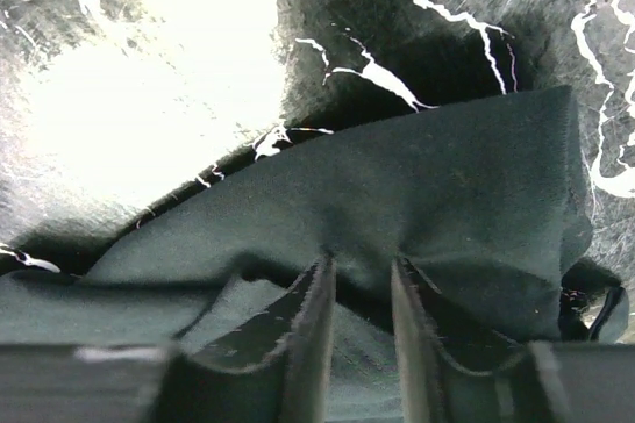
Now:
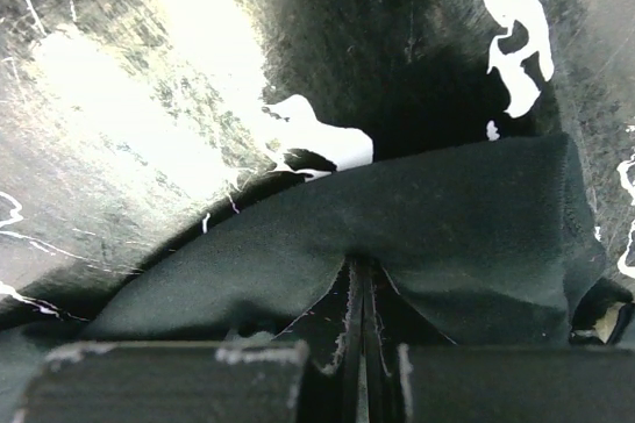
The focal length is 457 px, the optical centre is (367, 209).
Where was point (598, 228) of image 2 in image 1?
hidden
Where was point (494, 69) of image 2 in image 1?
out of view
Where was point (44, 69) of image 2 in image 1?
out of view
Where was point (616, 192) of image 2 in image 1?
[575, 63]
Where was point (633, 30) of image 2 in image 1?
out of view
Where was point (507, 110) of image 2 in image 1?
out of view
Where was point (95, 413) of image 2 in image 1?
on the gripper
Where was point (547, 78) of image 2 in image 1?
out of view
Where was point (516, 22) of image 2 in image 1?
out of view
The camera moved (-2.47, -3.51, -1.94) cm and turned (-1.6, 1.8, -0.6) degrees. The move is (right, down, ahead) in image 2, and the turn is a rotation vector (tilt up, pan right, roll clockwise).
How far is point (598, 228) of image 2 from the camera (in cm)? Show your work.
Match in image 1: hidden, so can't triangulate
Depth by eye ≈ 14.8 cm
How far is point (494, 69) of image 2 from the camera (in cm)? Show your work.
Match in image 1: out of view, so can't triangulate
Depth by eye ≈ 10.1 cm
